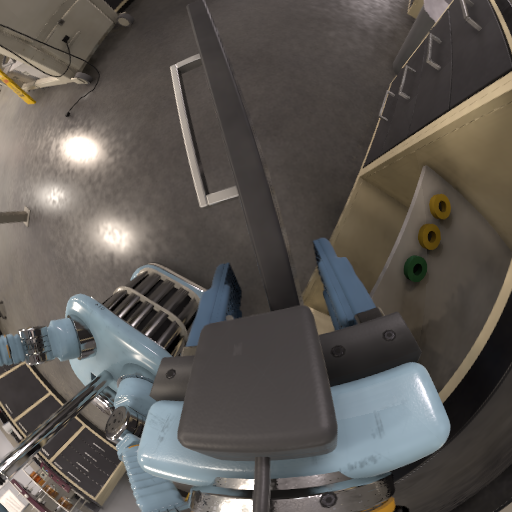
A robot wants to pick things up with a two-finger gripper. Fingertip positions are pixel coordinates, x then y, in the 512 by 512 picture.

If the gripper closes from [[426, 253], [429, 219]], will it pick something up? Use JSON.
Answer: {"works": true}

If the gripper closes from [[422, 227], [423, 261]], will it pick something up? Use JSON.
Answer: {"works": false, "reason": "finger_hits_object"}

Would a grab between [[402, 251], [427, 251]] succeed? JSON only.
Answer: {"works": false, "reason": "slips"}

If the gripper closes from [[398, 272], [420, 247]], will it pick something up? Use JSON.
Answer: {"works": false, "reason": "slips"}

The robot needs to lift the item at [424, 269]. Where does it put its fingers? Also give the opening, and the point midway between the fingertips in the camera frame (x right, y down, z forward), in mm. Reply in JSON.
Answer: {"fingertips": [[408, 284], [419, 251]], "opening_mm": 80, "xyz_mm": [365, 28, 412]}

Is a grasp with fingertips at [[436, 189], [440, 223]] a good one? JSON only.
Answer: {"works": true}

